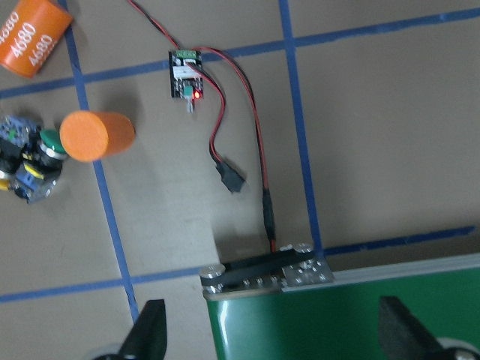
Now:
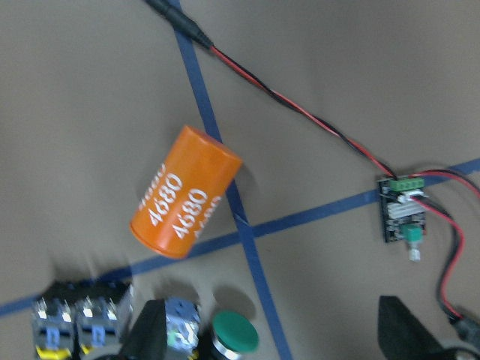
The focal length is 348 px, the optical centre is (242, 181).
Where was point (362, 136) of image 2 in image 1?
[162, 19]
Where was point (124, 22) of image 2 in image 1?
out of view
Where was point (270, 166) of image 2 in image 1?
[98, 32]
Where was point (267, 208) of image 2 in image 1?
[94, 62]
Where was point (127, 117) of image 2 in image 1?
out of view
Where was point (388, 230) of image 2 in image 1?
[175, 89]
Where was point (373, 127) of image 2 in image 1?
[170, 14]
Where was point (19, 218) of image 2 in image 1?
out of view
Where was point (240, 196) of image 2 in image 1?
[76, 50]
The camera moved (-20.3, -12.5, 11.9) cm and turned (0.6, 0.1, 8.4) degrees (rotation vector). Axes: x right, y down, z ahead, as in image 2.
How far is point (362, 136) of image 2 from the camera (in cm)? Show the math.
Same point in image 1: (162, 19)
Lens distortion: small
With the camera's turn undone = (162, 19) rotated by (-0.6, -0.1, -8.4) degrees = (139, 37)
Shift in x = 139 - 362 = -223 px
Pixels from centre = 139 - 242 = -103 px
Depth = (focal length * move right - pixels from centre * move ahead) / shift = (348 * (-20.3) - (-103) * 11.9) / (-223) = (-7064.4 - (-1225.7)) / (-223) = -5838.7 / (-223) = 26.2 cm
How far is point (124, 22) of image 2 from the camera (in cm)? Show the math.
Same point in image 1: out of view, so can't triangulate
Estimated depth ~ 25.0 cm
